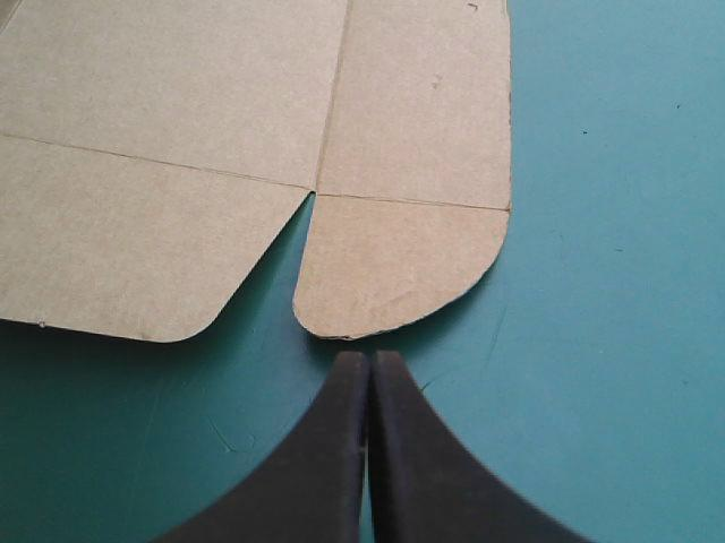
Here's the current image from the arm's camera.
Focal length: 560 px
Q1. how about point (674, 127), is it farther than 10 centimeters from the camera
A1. yes

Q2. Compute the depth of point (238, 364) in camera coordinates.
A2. 23.9 centimeters

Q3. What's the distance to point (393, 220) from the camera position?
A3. 26.8 centimeters

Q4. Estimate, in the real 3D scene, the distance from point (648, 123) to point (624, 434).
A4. 16.4 centimeters

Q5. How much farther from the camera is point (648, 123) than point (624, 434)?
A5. 7.5 centimeters

